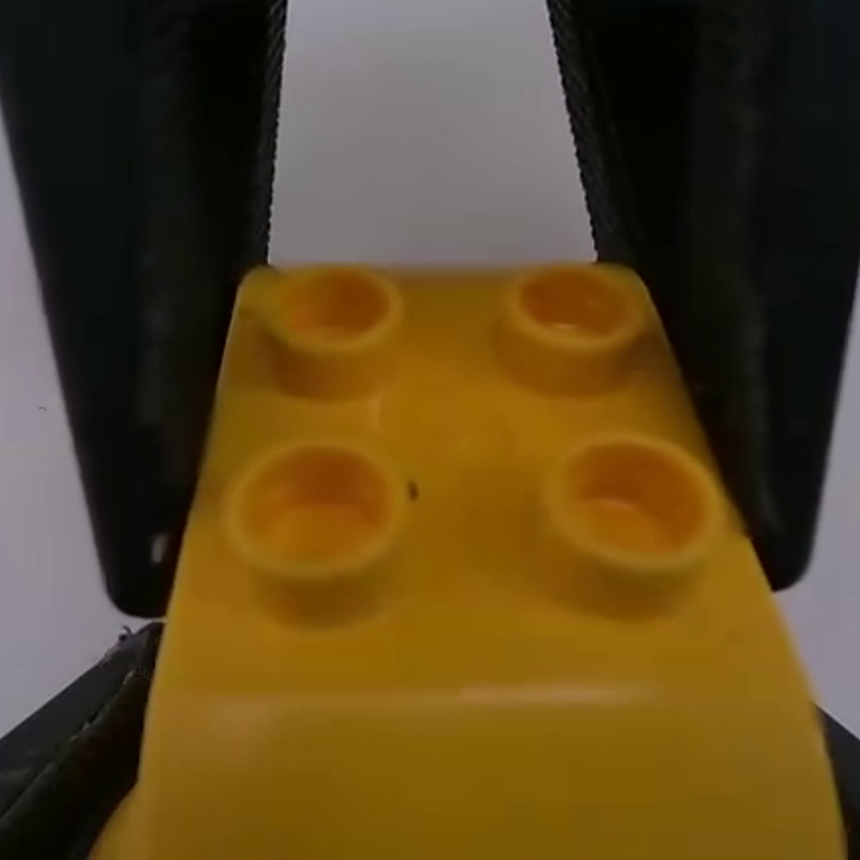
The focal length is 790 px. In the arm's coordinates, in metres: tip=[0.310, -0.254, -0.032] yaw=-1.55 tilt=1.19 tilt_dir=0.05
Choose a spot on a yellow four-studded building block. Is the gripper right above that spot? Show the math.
Yellow four-studded building block: pixel (478, 641)
Spot straight below the gripper: (418, 671)
Gap right in the image ~ 0.007 m
Gap up in the image ~ -0.019 m (measured parallel to the ground, though from here the point appears above the landing spot)
Image right, in the arm's axes = (cos(yaw), sin(yaw)) = (cos(-1.55), sin(-1.55)) = (0.021, -1.000)
Image up, in the arm's axes = (-sin(yaw), cos(yaw)) = (1.000, 0.021)
Move = gap right * image right + gap up * image up = 0.007 * (0.021, -1.000) + (-0.019) * (1.000, 0.021) = (-0.019, -0.007) m
Goal = tip + move = (0.310, -0.254) + (-0.019, -0.007) = (0.291, -0.261) m
Distance to move = sqrt((-0.019)**2 + (-0.007)**2) = 0.02025 m
Lined up (within 0.02 m)? 0.02025 >= 0.02, so no
